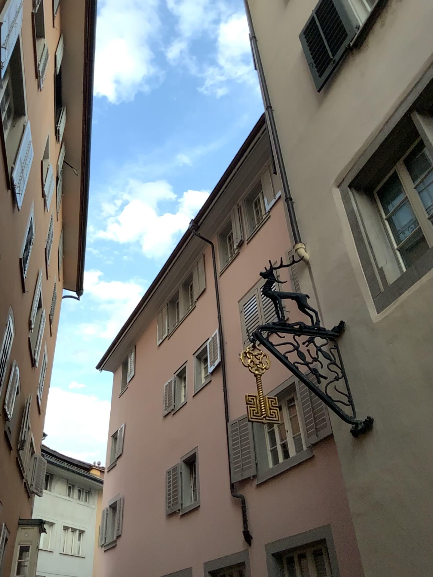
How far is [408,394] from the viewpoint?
3.42 metres

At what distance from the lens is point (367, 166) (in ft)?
14.6

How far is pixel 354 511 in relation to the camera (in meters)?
3.85

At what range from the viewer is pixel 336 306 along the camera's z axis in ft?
14.9

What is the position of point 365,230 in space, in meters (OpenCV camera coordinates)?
(1.33, -0.51, 4.34)

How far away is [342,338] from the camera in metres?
4.30

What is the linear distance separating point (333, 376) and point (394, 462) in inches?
39.7

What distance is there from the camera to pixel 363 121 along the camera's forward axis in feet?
15.0

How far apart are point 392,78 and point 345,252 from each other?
155cm

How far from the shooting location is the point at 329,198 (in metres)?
4.91

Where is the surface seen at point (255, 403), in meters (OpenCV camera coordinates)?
(0.29, 0.90, 3.74)

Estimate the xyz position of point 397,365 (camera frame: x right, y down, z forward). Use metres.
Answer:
(1.33, 0.58, 3.59)

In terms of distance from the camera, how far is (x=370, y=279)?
4105 mm

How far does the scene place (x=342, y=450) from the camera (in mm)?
4145
